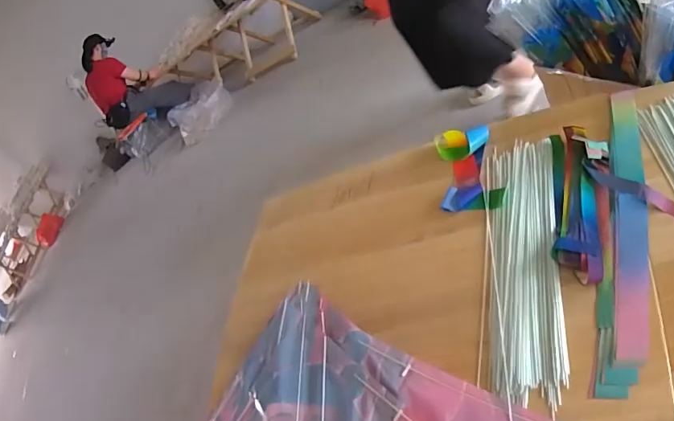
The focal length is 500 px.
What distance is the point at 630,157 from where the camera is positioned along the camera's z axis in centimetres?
62.0

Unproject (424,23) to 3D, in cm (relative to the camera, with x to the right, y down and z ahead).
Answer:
(21.8, -53.7, 134.3)

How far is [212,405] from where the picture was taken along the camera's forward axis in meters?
0.830

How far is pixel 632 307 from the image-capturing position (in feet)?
1.613

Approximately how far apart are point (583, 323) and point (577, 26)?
0.709m

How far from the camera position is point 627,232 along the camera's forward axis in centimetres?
55.1

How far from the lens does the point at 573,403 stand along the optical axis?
18.45 inches

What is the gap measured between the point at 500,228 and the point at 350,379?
0.303 m

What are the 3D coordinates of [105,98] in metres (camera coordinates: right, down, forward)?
(-1.430, -0.671, 2.684)

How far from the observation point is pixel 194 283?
2.139m

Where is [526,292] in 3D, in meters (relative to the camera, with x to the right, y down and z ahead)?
(0.240, 0.105, 0.592)

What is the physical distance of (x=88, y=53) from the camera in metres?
2.493

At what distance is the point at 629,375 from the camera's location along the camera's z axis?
44.8 cm

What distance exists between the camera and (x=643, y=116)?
2.148ft
